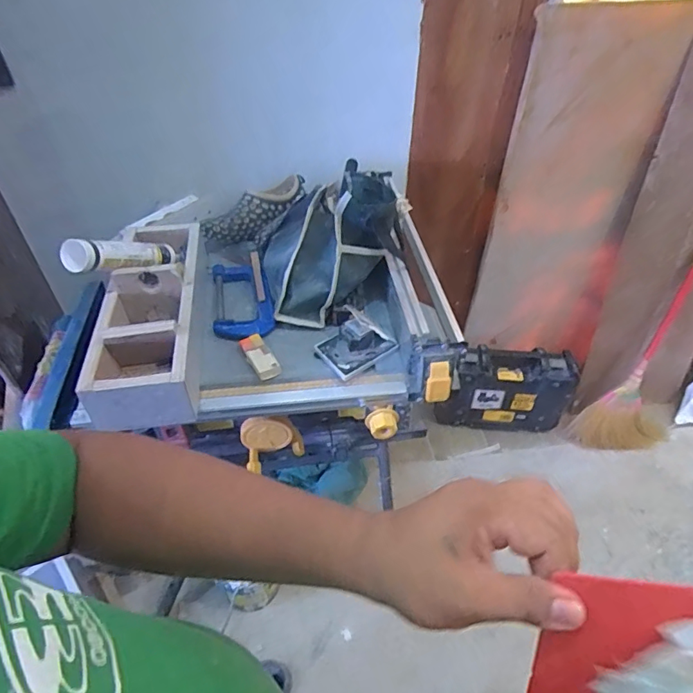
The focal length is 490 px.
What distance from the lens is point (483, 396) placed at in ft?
5.204

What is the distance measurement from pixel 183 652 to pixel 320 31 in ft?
3.356

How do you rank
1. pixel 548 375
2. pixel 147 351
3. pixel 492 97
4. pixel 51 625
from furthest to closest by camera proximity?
pixel 548 375, pixel 492 97, pixel 147 351, pixel 51 625

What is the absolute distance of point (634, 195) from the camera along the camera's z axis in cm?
132.5

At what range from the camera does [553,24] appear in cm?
99.8

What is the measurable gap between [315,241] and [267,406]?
281 millimetres

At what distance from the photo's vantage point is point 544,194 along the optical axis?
1.311 metres

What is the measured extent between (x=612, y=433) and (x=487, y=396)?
0.461 meters

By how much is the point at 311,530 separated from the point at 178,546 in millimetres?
96

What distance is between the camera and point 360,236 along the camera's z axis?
809mm

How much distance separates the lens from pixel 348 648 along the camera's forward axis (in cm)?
126.1

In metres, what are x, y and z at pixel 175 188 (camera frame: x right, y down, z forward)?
(-0.498, -0.463, 1.406)

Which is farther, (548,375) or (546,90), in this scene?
(548,375)

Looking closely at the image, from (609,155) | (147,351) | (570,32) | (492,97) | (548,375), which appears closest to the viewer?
(147,351)

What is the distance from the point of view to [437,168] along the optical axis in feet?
4.121

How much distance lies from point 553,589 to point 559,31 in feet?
3.752

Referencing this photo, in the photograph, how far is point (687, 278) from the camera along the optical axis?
144.2 centimetres

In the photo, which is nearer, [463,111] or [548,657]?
[548,657]

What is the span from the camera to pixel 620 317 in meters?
1.542

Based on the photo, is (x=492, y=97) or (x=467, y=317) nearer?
(x=492, y=97)

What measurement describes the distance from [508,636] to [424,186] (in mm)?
1164

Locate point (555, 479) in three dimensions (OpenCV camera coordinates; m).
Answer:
(0.693, 0.441, 1.622)

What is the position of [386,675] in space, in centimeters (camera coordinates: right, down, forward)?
(9.9, 81.4, 122.3)
